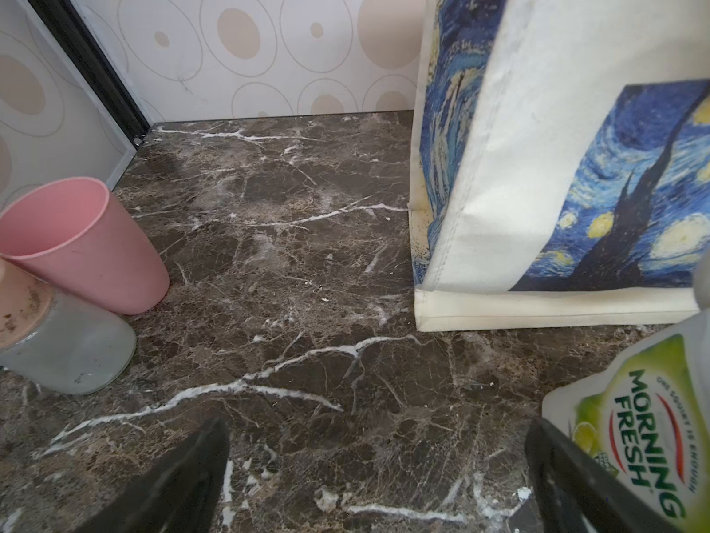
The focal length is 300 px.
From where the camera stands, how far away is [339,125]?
46.7 centimetres

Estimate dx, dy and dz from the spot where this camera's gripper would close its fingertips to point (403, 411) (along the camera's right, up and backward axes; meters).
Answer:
(0.032, -0.058, -0.142)

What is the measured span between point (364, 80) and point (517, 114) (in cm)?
44.2

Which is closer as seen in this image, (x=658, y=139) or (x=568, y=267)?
(x=658, y=139)

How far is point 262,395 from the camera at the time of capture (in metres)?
0.255

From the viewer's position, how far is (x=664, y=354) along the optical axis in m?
0.127

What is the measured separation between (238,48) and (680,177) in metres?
0.531

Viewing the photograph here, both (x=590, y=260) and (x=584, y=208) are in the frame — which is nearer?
(x=584, y=208)

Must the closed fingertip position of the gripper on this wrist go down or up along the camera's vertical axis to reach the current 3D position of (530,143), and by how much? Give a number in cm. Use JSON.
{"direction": "up", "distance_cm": 10.0}

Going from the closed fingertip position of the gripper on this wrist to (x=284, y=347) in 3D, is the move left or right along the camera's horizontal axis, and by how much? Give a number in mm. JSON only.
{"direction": "left", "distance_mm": 70}

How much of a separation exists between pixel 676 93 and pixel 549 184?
0.054 metres

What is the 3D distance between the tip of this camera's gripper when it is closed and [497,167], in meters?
0.115

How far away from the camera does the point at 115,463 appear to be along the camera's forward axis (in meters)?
0.239

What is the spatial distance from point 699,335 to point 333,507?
224mm

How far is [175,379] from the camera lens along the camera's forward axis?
26.9 centimetres

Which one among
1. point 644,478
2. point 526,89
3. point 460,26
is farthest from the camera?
point 460,26

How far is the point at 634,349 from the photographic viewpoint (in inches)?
5.81

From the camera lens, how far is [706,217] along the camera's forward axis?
0.149 m

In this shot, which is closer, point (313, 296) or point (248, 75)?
point (313, 296)

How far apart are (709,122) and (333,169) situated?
1.140ft

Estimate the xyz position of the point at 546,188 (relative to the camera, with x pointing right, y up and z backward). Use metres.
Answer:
(0.096, 0.036, -0.142)

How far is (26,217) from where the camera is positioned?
252 millimetres

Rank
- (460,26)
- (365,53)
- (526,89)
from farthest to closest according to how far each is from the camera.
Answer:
(365,53) → (460,26) → (526,89)

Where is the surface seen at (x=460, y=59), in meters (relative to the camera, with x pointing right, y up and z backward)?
(0.060, 0.109, -0.163)

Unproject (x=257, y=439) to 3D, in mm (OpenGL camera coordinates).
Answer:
(-74, -125, -237)

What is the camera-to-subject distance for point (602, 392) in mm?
161

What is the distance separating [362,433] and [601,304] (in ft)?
0.756
